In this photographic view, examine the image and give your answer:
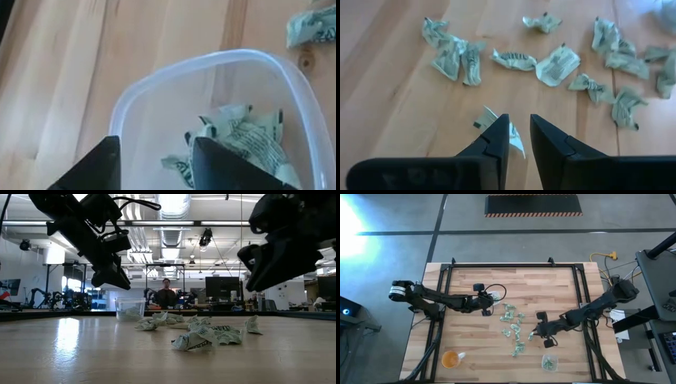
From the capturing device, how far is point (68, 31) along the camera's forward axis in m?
0.292

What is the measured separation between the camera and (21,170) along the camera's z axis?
0.890ft

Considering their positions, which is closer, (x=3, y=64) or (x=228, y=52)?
(x=228, y=52)

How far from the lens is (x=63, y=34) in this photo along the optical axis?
0.294 m

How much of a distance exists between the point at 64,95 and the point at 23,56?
7.3 cm

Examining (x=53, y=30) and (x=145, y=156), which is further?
(x=53, y=30)

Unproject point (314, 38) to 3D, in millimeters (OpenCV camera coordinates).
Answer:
(71, -28, 186)

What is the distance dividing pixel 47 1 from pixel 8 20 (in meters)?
0.055

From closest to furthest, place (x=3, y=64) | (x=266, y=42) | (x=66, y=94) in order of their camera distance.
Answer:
(x=266, y=42), (x=66, y=94), (x=3, y=64)

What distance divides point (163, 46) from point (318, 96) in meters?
0.099

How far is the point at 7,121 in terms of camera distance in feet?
0.977

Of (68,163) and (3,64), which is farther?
(3,64)

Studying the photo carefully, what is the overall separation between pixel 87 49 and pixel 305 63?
15.6cm

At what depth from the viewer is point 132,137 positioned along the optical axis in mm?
229

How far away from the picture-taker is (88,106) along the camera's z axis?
0.839 ft

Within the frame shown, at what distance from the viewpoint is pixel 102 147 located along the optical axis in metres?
0.096

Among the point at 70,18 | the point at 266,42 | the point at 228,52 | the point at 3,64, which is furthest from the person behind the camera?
the point at 3,64

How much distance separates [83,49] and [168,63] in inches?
3.18

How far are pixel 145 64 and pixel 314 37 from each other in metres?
0.104

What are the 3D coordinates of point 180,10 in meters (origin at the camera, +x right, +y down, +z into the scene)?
(0.007, -0.056, 0.241)

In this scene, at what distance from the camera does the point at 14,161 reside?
0.279 meters

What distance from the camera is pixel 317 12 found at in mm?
184

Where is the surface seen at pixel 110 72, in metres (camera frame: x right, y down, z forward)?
(-0.042, -0.016, 0.256)
